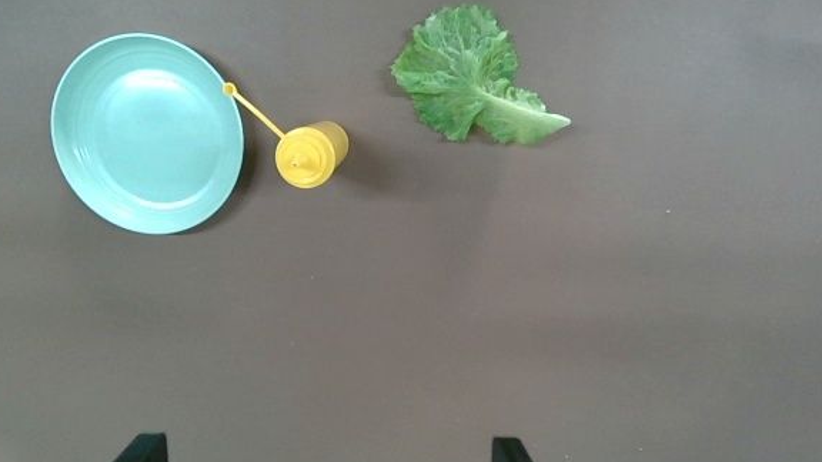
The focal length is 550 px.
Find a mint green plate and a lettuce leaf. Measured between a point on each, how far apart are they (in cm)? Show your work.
Mint green plate: pixel (147, 140), depth ~ 57.4 cm
Lettuce leaf: pixel (455, 67), depth ~ 52.8 cm
Difference across the image ~ 32.0 cm
Depth difference = 57.4 - 52.8 = 4.6 cm
Distance = sqrt(difference across the image**2 + depth difference**2) = sqrt(32.0**2 + 4.6**2) = 32.3 cm
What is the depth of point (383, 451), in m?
0.655
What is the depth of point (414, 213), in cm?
58.3
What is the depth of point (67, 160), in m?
0.566
